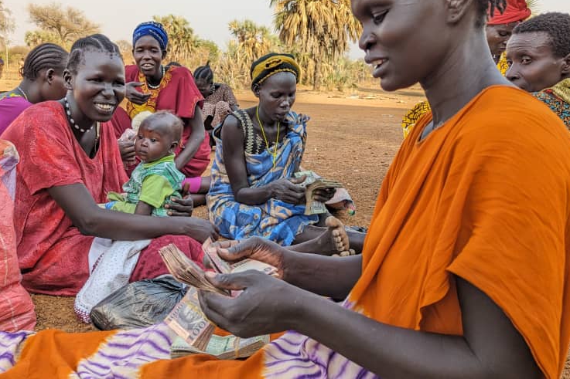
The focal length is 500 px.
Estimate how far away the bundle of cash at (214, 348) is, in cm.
179.9
